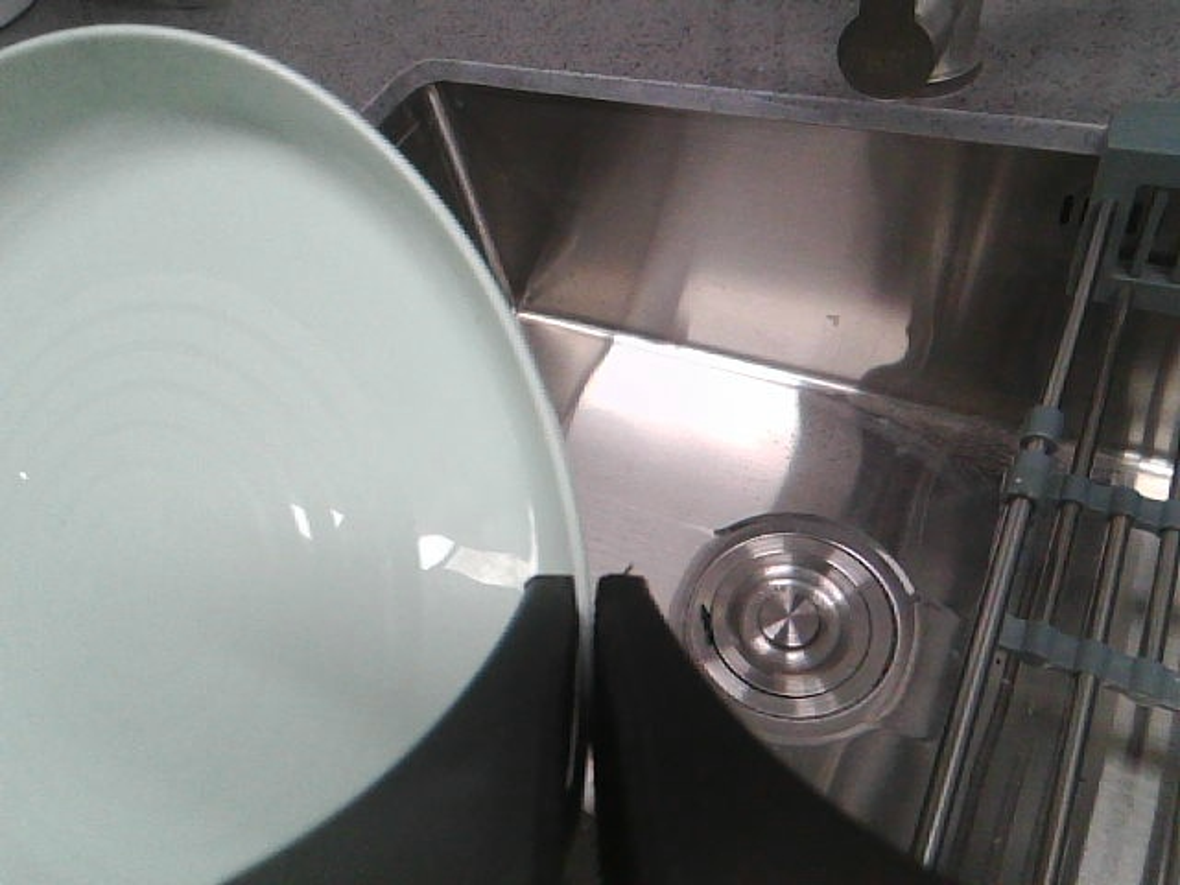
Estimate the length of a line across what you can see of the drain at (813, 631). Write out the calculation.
Real span ≈ 13.1 cm
Edges: (718, 540), (889, 703)
Span in the image = √((889 − 718)² + (703 − 540)²) = 236 px
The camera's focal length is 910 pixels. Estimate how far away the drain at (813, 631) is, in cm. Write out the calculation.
Distance from the camera = focal length × real span ÷ span in the image = 910 × 13.1 ÷ 236 = 50.5 cm
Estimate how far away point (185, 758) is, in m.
0.17
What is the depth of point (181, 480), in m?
0.17
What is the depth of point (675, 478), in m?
0.59
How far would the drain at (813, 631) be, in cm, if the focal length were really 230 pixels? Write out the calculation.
Distance from the camera = focal length × real span ÷ span in the image = 230 × 13.1 ÷ 236 = 12.8 cm
